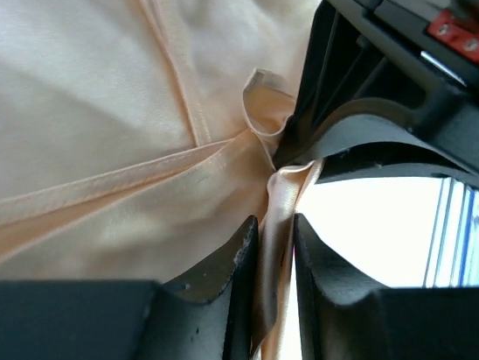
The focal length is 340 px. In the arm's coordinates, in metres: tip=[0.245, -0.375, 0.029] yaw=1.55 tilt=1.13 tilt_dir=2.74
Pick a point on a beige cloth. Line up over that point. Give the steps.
Beige cloth: at (133, 151)
Going straight down, the gripper lands at: (272, 221)
Offset right in the picture ≈ -0.056 m
Offset up in the picture ≈ 0.028 m
Picture right, in the arm's axes = (cos(yaw), sin(yaw)) = (cos(1.55), sin(1.55)) = (0.021, 1.000)
Picture up, in the arm's axes = (-sin(yaw), cos(yaw)) = (-1.000, 0.021)
Move = offset right · picture right + offset up · picture up = -0.056 · (0.021, 1.000) + 0.028 · (-1.000, 0.021) = (-0.029, -0.055) m
New position = tip + move = (0.245, -0.375) + (-0.029, -0.055) = (0.216, -0.430) m
Distance to move = √((-0.029)² + (-0.055)²) = 0.062 m
Lined up before moving (within 0.02 m)? 0.062 ≥ 0.02, so no
